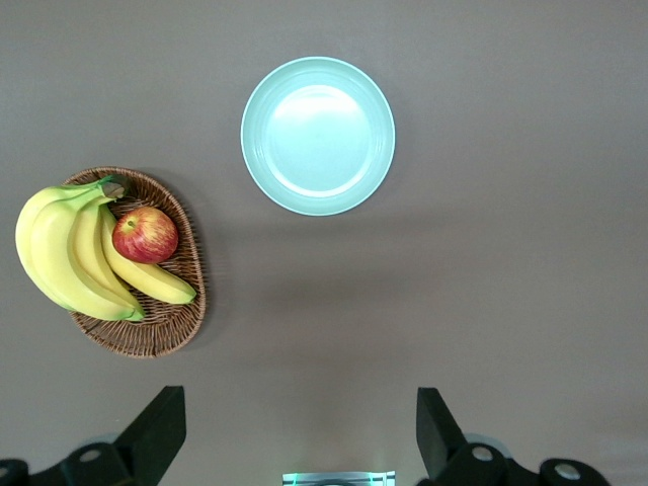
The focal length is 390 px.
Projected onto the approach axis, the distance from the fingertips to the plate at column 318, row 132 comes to 14.7 inches.
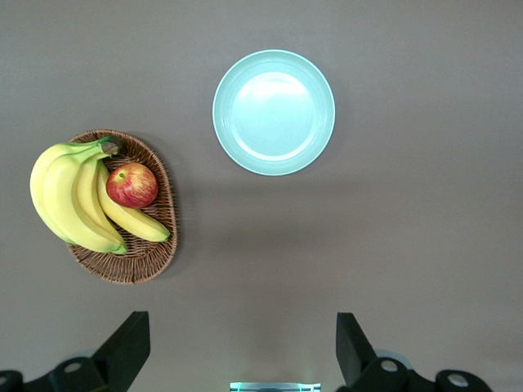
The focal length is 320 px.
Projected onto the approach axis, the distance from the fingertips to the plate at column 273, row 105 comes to 15.0 inches.
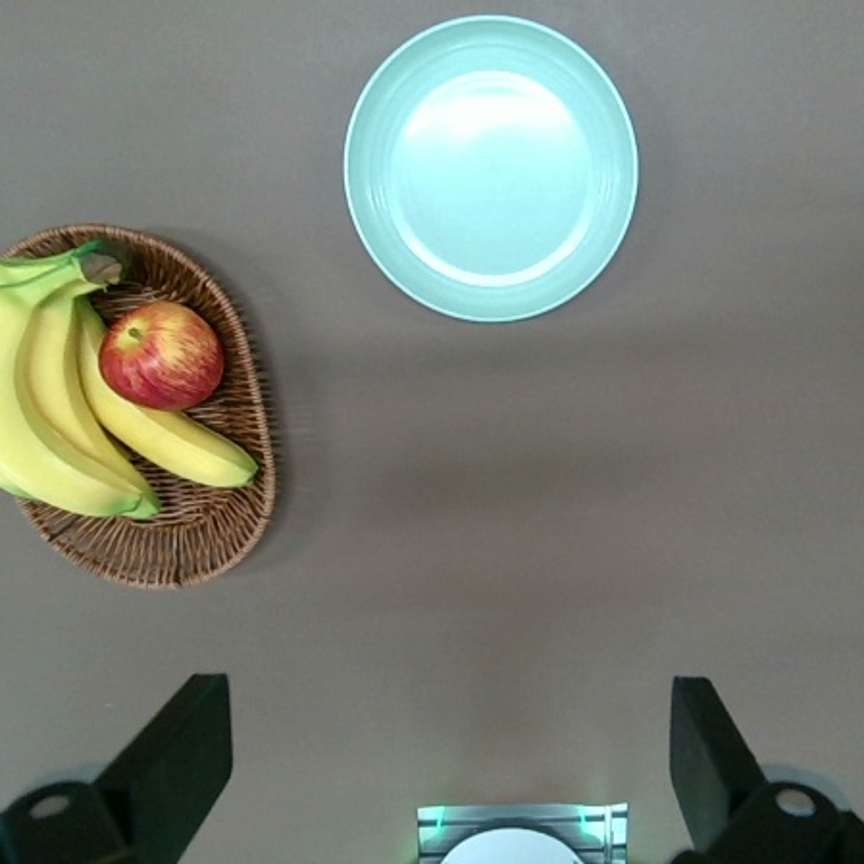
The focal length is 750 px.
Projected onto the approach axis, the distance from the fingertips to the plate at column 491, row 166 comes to 14.7 inches.
